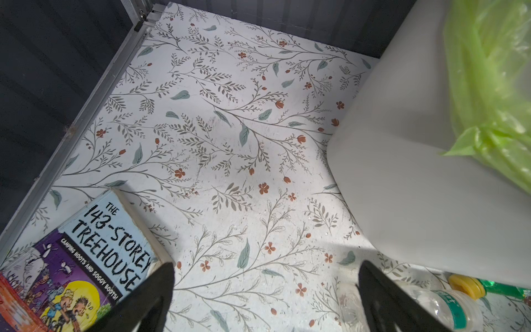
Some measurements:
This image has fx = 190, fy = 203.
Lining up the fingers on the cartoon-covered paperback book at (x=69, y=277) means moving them 0.21 m to the left and 0.10 m down.
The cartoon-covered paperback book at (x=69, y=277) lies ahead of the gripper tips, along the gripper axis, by 0.07 m.
